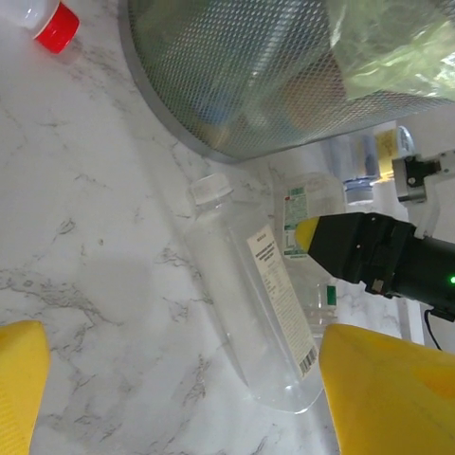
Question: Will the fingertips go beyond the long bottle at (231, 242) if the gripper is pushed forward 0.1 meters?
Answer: No

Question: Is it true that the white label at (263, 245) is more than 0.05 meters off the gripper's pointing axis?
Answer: Yes

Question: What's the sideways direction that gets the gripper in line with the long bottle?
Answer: Right

